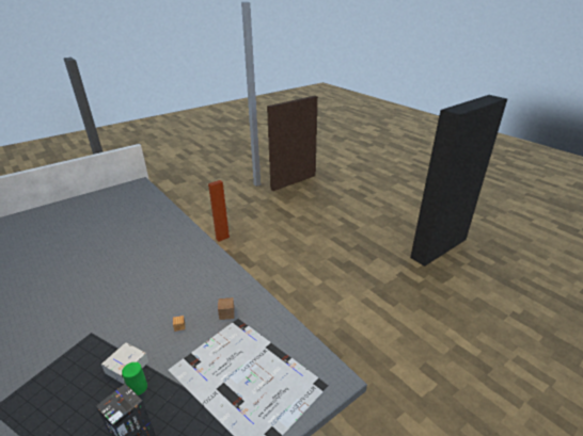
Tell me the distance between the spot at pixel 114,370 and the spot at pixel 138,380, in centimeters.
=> 7.4 cm
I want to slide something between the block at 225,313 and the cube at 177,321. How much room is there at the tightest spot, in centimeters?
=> 8.6 cm
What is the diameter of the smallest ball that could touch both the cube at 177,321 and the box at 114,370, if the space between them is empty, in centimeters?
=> 9.7 cm
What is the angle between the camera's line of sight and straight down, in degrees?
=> 58 degrees
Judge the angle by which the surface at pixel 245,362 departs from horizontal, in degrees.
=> 0 degrees
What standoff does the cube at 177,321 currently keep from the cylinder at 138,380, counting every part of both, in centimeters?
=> 14.3 cm
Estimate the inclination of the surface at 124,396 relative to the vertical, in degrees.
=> 90 degrees
